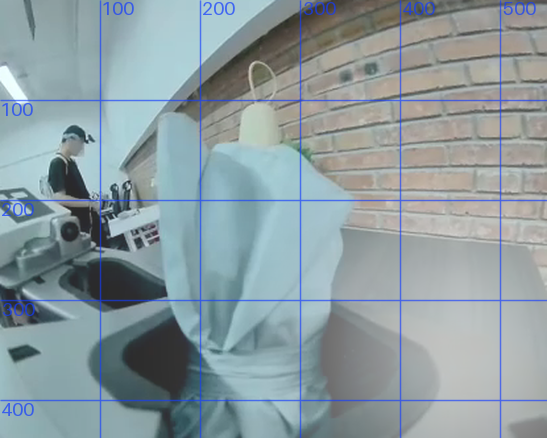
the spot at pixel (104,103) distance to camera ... 96.6 inches
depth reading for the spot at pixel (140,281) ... 6.2 inches
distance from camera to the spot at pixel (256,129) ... 4.5 inches
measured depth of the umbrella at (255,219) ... 2.6 inches
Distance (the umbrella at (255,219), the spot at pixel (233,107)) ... 34.4 inches
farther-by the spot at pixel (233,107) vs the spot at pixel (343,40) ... 14.5 inches
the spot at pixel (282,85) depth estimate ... 23.1 inches
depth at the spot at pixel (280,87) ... 23.5 inches
